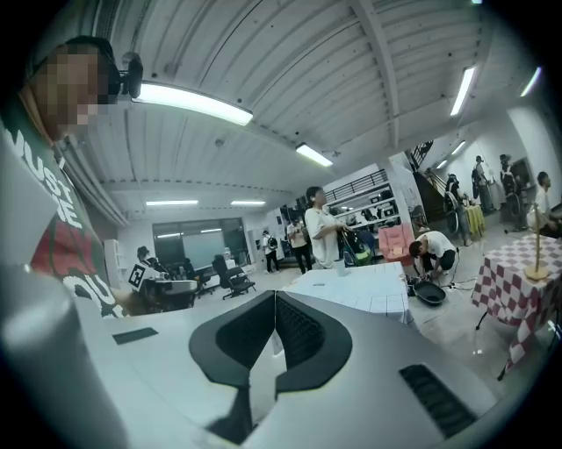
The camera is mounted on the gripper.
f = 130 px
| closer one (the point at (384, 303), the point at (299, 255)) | the point at (384, 303) |
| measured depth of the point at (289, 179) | 3.98 m |
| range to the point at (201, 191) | 2.91 m |
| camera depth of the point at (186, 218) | 4.27 m |
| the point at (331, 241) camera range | 1.22 m |
